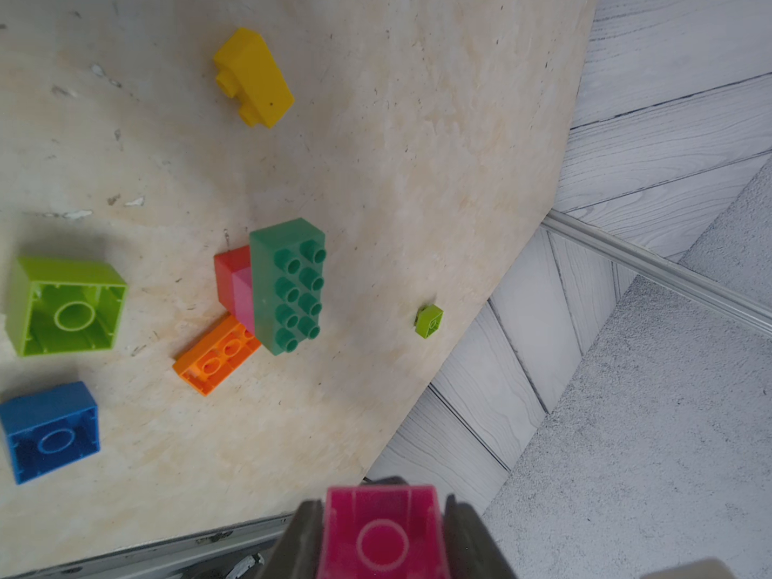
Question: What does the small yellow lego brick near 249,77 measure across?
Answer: 26 millimetres

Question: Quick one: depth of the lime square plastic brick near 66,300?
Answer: 143 millimetres

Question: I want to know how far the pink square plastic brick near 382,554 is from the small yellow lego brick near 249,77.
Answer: 176 millimetres

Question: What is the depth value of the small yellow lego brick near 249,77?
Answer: 160 millimetres

